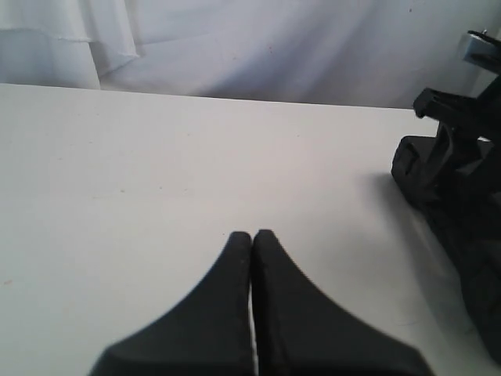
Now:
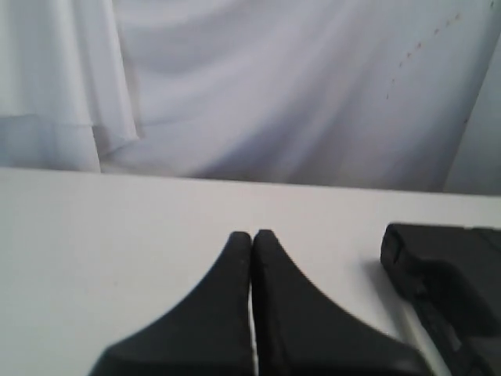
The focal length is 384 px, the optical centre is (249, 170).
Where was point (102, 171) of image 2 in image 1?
[101, 89]
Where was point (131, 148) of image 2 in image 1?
[131, 66]
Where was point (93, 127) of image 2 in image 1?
[90, 43]
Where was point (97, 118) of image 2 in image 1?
[94, 34]
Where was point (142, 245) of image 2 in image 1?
[147, 159]
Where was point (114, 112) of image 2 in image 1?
[111, 25]
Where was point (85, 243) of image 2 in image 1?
[90, 157]
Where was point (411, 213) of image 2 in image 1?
[424, 129]
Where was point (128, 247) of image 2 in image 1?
[134, 162]
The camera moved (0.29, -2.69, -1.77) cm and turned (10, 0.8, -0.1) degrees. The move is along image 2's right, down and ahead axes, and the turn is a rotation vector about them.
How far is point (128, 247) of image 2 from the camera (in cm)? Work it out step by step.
Match in image 1: (134, 162)
Lens distortion: small
Corrected for the turn = (134, 162) rotated by (-10, -0.8, 0.1) degrees = (127, 229)
Disparity in y = 229 − 247 = -18 px
Pixels from centre = 229 − 170 = 59 px
Depth = (focal length × move down − pixels from centre × move ahead) / disparity = (384 × (-2.69) − 59 × (-1.77)) / (-18) = (-1032.96 − (-104.43)) / (-18) = -928.53 / (-18) = 51.6 cm
